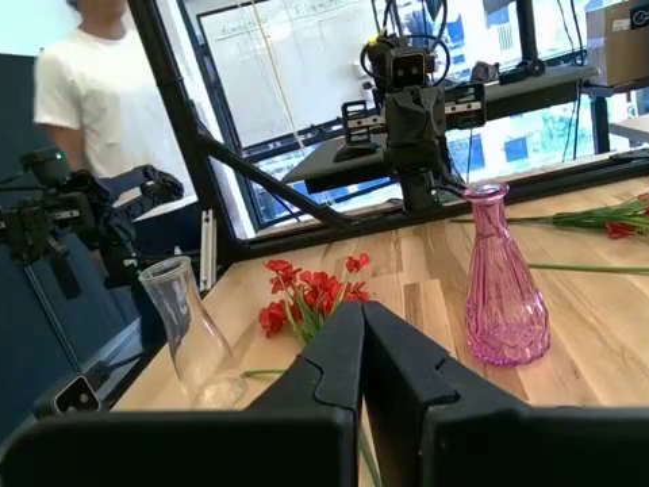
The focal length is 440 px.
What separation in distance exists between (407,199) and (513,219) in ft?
0.575

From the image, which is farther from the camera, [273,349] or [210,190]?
[210,190]

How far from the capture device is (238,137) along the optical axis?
3081 millimetres

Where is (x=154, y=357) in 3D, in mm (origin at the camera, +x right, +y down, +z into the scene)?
(-212, 143, 546)

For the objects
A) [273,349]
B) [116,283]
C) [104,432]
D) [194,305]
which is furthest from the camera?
[116,283]

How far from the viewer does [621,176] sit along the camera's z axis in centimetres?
68.7

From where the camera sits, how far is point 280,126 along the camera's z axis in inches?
120.96

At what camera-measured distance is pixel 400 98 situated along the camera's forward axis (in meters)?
0.540

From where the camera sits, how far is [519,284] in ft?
1.183

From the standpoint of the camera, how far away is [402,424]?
70mm

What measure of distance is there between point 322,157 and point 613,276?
37.23 inches

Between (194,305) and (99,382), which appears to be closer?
(194,305)

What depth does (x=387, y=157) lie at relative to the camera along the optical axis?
0.710m

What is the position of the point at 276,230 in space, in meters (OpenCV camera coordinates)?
(-0.094, -0.025, 0.863)

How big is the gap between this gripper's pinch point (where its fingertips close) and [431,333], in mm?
349

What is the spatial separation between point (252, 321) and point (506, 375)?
321 millimetres

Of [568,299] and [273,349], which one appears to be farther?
[273,349]

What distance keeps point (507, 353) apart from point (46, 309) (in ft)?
7.919

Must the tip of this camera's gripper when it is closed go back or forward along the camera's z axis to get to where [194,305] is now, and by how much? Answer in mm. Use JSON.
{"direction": "forward", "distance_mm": 292}

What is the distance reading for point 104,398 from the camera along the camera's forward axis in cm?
47.7

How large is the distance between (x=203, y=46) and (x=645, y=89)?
2537mm

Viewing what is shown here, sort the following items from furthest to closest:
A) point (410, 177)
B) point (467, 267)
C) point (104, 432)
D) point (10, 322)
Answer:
point (10, 322) > point (410, 177) > point (467, 267) > point (104, 432)

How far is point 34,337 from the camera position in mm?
2110

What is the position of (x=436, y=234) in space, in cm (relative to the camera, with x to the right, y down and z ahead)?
(17.4, -1.4, 68.6)

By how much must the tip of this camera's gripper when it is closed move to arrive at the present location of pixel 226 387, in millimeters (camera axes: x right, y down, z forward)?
(-108, 125, 330)

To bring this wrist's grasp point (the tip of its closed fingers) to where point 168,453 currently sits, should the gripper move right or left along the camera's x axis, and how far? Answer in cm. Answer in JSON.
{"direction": "left", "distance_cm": 2.3}

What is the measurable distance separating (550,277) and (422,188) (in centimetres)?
30.1
